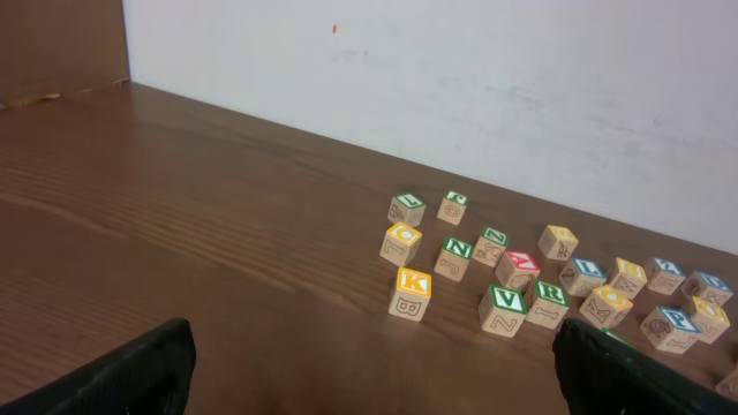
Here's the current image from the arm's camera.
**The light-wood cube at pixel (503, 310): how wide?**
About 1.6 inches.

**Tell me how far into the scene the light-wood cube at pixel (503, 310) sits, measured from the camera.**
Depth: 12.6 inches.

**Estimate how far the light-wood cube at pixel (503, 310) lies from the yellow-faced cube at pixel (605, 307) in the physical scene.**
4.8 inches

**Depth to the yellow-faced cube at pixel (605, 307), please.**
The depth is 14.2 inches.

